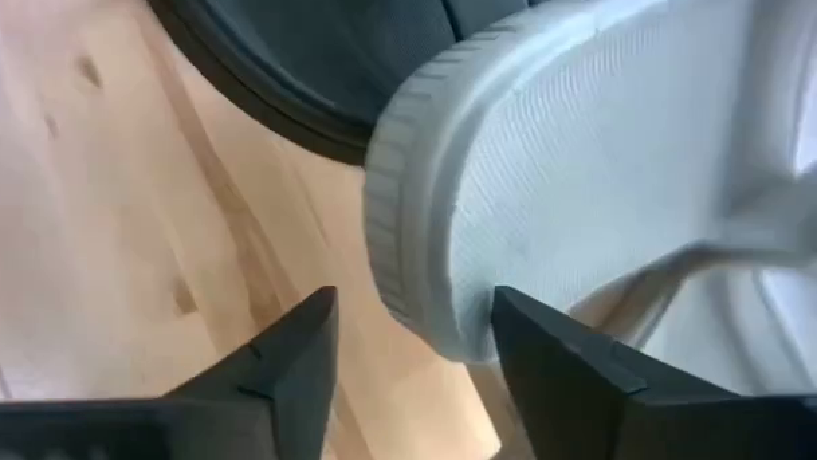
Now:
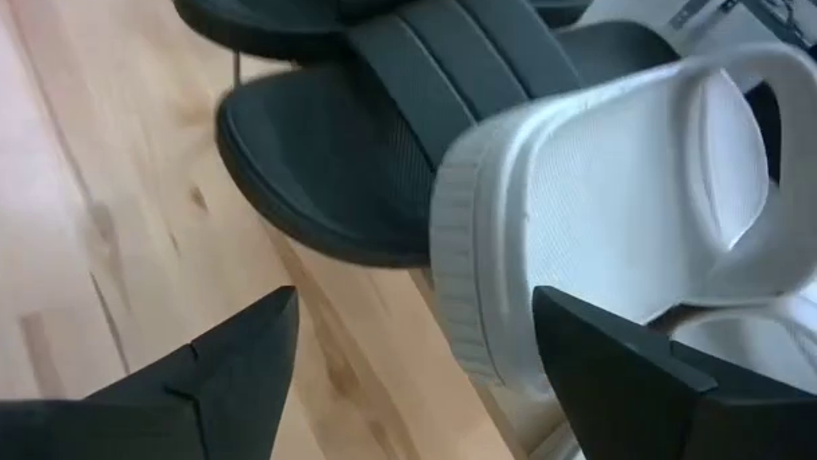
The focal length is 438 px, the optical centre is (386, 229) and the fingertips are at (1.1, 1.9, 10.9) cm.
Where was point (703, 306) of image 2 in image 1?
[725, 250]
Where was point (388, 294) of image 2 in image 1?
[329, 224]
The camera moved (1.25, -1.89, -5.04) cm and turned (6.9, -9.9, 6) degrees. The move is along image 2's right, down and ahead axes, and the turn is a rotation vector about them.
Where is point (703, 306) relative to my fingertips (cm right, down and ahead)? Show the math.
In image 1: (725, 250)
Lens distortion: small
Corrected for the turn = (725, 250) rotated by (-6.9, 9.9, -6) degrees = (874, 265)
Parallax in x = 874 - 703 = 171 px
Pixels from centre = 874 - 386 = 488 px
Depth = (focal length × move right - pixels from centre × move ahead) / parallax = (438 × 1.25 - 488 × (-5.04)) / 171 = (547.5 - (-2459.52)) / 171 = 3007.02 / 171 = 17.6 cm
Right of the camera ≈ 13.0 cm
Down from the camera ≈ 3.1 cm
From the fingertips = (right, down, depth) - fingertips = (13.0, 3.1, 17.6) - (1.1, 1.9, 10.9) = (11.9, 1.2, 6.7) cm
Between the fingers? no
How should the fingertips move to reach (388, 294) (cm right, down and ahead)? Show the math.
In image 1: (329, 224)
Lens distortion: small
Corrected for the turn = (329, 224) rotated by (-6.9, 9.9, -6) degrees = (407, 279)
Parallax in x = 407 - 388 = 19 px
Pixels from centre = 407 - 386 = 21 px
Depth = (focal length × move right - pixels from centre × move ahead) / parallax = (438 × 1.25 - 21 × (-5.04)) / 19 = (547.5 - (-105.84)) / 19 = 653.34 / 19 = 34.4 cm
Right of the camera = (x - centre x) × depth / focal length = (388 - 386) × 34.4 / 438 = 0.2 cm
Down from the camera = (y - centre y) × depth / focal length = (294 - 229) × 34.4 / 438 = 5.1 cm
From the fingertips = (right, down, depth) - fingertips = (0.2, 5.1, 34.4) - (1.1, 1.9, 10.9) = (-0.9, 3.2, 23.5) cm
Between the fingers? no
